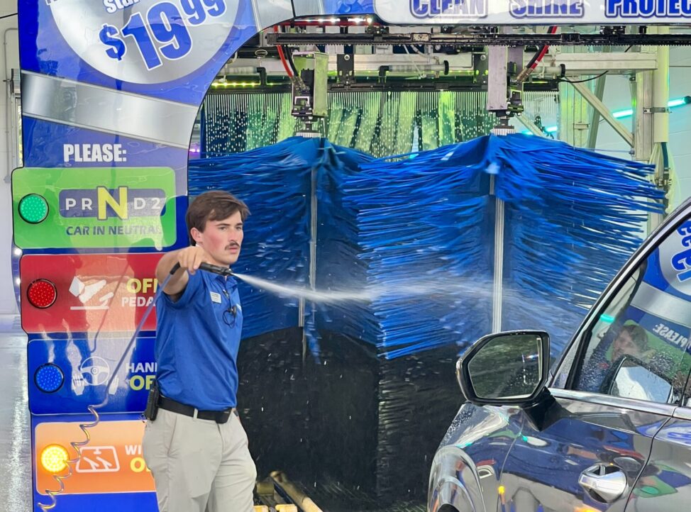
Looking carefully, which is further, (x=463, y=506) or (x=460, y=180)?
(x=460, y=180)

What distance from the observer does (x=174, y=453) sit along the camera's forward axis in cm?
369

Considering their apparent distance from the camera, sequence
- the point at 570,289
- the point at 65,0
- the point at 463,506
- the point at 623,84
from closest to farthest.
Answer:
the point at 463,506
the point at 65,0
the point at 570,289
the point at 623,84

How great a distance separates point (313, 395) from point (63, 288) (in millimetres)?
2313

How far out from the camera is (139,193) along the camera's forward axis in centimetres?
379

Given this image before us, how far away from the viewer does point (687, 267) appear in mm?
2107

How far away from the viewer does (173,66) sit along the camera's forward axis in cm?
376

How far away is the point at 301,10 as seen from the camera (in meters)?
3.72

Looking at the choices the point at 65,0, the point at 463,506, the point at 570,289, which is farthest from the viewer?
the point at 570,289

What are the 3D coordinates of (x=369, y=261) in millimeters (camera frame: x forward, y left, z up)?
(5543, -136, -30)

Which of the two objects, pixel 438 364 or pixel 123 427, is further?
pixel 438 364

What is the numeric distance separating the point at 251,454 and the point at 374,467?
0.73 m

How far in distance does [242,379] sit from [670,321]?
13.1 feet

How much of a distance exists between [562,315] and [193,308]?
7.97ft

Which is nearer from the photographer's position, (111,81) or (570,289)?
(111,81)

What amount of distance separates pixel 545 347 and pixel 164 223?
1.82 meters

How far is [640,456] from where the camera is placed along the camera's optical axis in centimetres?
189

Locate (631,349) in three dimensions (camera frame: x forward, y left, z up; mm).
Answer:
(2229, -639, -210)

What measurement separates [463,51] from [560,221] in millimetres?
1573

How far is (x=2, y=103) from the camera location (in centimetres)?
1930

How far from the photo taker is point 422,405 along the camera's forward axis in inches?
222

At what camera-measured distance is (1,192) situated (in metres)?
20.0

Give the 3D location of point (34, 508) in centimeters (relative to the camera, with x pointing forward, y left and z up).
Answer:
(380, 119, -96)
